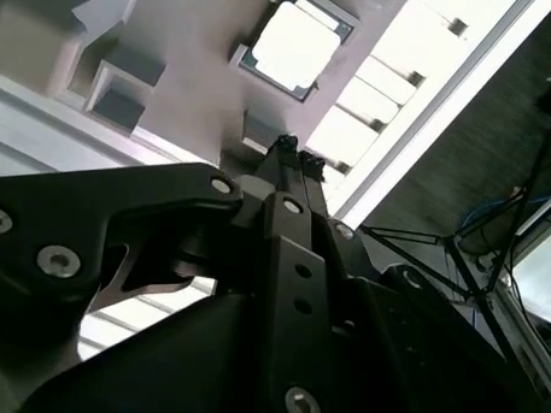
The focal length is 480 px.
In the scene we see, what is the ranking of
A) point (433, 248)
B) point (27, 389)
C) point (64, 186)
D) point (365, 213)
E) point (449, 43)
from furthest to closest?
point (433, 248) > point (365, 213) > point (449, 43) > point (64, 186) > point (27, 389)

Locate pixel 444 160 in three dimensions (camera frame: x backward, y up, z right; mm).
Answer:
(-1315, 124, 456)

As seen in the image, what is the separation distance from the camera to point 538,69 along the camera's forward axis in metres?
1.18

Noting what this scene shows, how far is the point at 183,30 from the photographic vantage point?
296 millimetres

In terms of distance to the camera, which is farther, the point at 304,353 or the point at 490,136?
the point at 490,136

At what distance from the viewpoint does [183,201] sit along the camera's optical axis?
0.10 m

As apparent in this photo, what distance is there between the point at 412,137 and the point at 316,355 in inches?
11.73

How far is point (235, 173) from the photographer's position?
1.072 ft

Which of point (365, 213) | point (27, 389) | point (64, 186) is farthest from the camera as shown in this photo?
point (365, 213)

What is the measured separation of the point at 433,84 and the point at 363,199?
0.321 feet

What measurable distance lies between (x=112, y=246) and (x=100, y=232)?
0.041ft

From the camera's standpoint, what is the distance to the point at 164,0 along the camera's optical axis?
286mm

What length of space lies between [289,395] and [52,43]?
15.1 cm

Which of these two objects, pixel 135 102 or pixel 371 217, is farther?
pixel 371 217

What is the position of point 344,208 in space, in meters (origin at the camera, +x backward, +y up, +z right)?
(-0.378, -0.002, 0.054)

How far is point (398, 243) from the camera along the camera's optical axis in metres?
1.34

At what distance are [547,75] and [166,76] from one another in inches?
45.78

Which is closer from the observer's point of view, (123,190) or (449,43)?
(123,190)

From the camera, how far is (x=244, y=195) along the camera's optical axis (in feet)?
0.42

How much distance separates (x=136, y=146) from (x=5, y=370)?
0.30 m

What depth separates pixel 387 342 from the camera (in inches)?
3.37

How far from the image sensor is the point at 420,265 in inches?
47.27

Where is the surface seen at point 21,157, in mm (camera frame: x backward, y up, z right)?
(-347, 37, -190)
